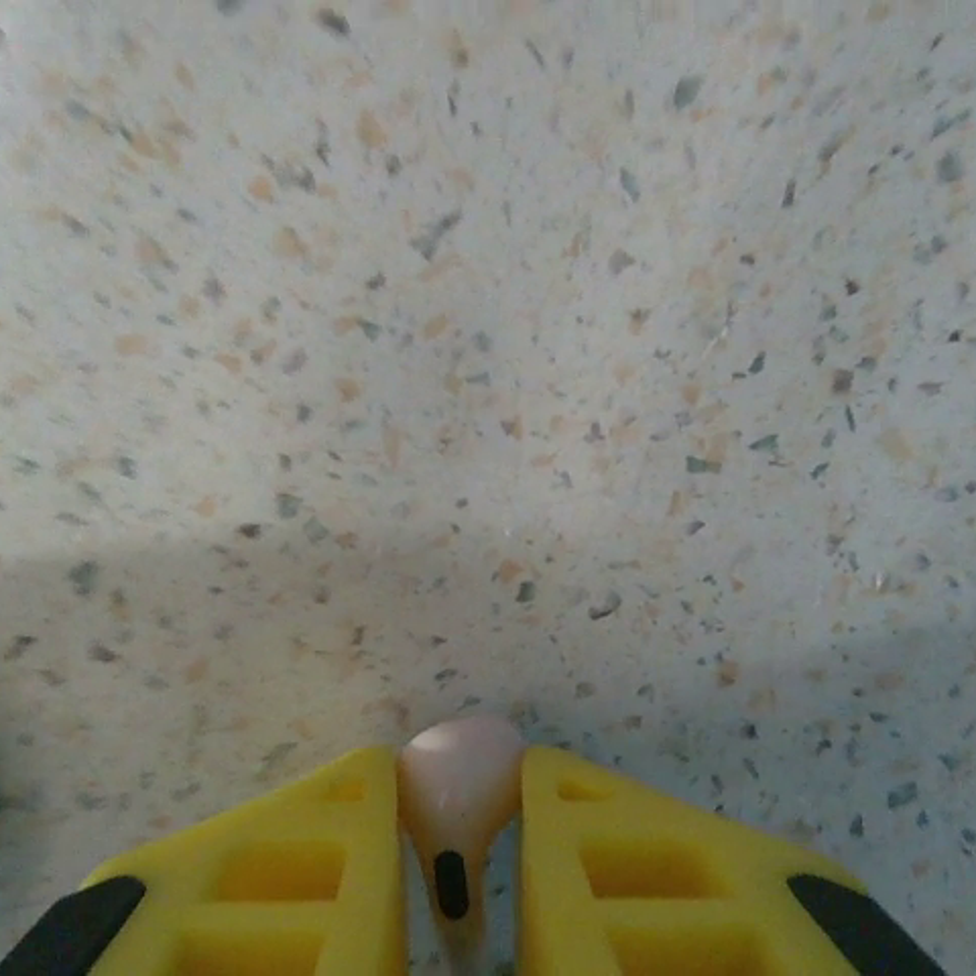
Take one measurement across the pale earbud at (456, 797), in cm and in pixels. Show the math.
Actual span ≈ 2.5 cm
Edges: (442, 930), (466, 716)
Span in pixels = √((466 - 442)² + (930 - 716)²) = 215 px
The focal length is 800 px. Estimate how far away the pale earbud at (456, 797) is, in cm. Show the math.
Distance = focal length × actual span / span in pixels = 800 × 2.5 / 215 = 9.3 cm
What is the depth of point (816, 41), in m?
0.095
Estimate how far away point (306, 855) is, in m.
0.071
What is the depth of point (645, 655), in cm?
10.4
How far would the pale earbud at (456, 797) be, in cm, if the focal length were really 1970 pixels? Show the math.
Distance = focal length × actual span / span in pixels = 1970 × 2.5 / 215 = 22.9 cm
